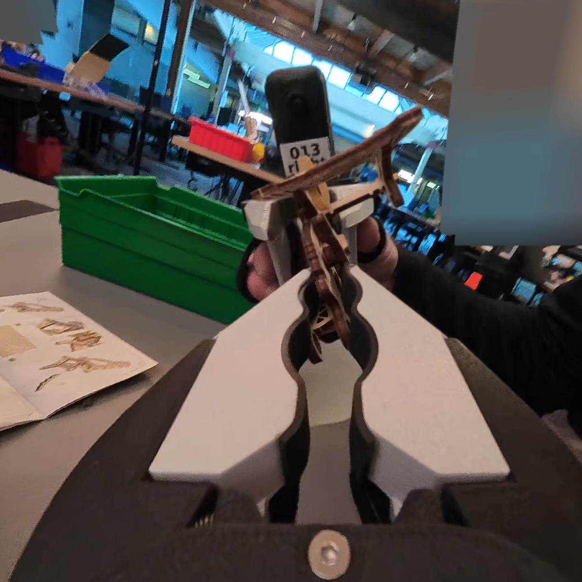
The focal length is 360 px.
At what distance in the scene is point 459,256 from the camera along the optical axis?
2.606m

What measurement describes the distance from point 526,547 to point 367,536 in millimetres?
24

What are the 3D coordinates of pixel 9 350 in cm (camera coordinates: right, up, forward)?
(-21.5, -4.7, 30.5)

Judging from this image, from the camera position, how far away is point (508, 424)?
0.216ft

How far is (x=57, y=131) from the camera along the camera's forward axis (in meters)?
2.912

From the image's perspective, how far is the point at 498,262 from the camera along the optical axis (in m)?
2.364

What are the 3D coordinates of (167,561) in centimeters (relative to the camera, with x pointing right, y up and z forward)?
(-1.6, -3.7, 4.9)

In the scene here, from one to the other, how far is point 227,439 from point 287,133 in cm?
26.1

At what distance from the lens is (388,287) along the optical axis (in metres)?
0.322

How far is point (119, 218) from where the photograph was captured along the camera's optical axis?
42.7 cm

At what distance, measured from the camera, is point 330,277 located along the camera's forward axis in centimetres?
12.9

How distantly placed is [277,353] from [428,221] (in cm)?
474.4

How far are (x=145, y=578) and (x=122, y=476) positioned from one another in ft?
0.068

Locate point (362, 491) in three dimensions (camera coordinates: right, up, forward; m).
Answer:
(0.058, -0.156, 0.267)

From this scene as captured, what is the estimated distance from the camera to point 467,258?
9.148 feet

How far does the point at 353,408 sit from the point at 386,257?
0.224 metres

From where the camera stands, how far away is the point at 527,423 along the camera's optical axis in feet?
0.216
